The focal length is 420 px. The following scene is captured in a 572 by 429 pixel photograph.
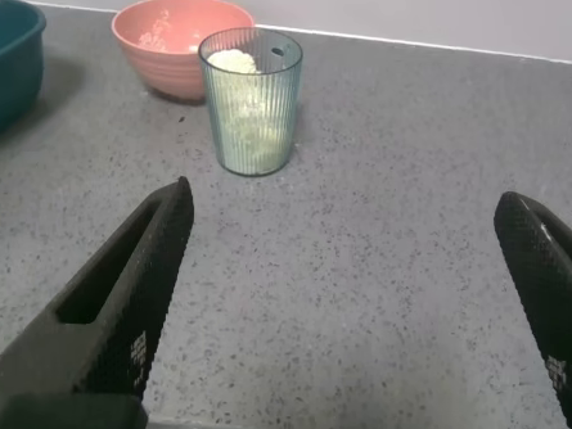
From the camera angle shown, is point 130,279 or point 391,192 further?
point 391,192

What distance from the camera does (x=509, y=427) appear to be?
0.246m

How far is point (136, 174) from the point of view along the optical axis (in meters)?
0.396

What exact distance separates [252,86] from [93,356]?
0.922 feet

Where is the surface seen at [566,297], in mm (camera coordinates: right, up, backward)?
(58, -17, -83)

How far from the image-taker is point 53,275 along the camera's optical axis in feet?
1.033

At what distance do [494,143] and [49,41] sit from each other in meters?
0.577

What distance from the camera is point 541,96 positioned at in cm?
53.2

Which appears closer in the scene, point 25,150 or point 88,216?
point 88,216

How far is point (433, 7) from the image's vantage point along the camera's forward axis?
0.588 metres

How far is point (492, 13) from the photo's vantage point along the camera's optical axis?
1.915ft

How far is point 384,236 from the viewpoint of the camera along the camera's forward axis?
35.1cm

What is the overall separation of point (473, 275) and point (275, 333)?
165 millimetres

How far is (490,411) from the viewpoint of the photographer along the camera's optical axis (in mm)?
252

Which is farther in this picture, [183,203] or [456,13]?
[456,13]

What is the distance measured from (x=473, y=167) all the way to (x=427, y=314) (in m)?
0.194

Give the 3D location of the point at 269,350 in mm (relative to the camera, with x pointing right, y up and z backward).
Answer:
(-11, -91, -278)

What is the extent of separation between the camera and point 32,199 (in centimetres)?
36.8

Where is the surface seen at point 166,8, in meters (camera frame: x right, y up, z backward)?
(-0.141, 0.245, -0.504)

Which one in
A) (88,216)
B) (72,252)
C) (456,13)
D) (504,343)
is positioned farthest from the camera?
(456,13)

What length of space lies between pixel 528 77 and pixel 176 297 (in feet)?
1.826

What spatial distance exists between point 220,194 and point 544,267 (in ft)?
1.029

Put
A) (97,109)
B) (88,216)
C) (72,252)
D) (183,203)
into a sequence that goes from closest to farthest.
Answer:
(183,203) < (72,252) < (88,216) < (97,109)
